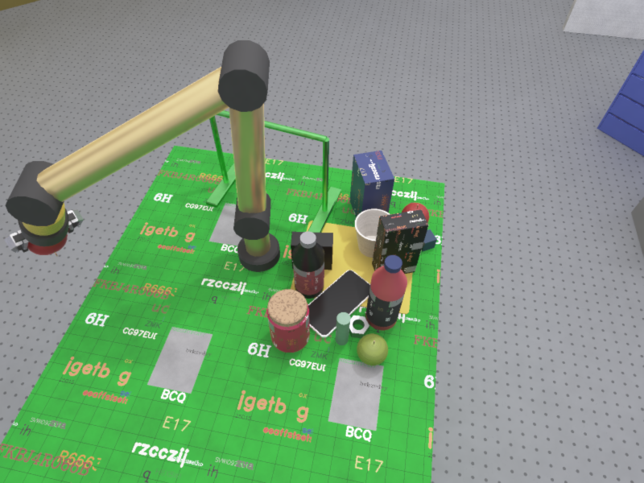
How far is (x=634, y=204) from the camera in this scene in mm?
2068

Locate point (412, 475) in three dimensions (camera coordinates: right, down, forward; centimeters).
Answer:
(15.3, 39.4, 78.1)

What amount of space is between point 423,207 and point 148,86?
82.11 inches

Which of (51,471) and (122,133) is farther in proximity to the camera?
(51,471)

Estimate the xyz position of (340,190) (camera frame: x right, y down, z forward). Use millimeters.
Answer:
(48, -128, 1164)

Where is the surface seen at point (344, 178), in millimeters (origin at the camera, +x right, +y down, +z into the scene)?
(58, -165, 1207)

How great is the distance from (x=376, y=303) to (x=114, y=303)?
1.803ft

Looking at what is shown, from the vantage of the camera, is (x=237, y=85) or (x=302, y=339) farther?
(x=302, y=339)

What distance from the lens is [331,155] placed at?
2250 millimetres

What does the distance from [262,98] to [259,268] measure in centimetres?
43.2

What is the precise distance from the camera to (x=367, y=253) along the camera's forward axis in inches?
40.99

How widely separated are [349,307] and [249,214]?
28.1 centimetres

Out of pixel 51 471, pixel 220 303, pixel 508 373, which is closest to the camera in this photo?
pixel 51 471

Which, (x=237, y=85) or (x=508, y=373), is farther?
(x=508, y=373)

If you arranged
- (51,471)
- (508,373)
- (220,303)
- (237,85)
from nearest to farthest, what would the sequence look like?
(237,85) → (51,471) → (220,303) → (508,373)

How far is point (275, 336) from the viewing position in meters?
0.869

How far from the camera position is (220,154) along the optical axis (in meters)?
1.096

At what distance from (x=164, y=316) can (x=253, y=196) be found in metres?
0.327

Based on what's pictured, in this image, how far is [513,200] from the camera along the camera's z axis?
6.817 feet

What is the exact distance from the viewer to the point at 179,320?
0.954m

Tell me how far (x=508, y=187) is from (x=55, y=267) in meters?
1.966

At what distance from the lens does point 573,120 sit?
2.427 meters

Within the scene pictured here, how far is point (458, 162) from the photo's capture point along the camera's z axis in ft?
7.310
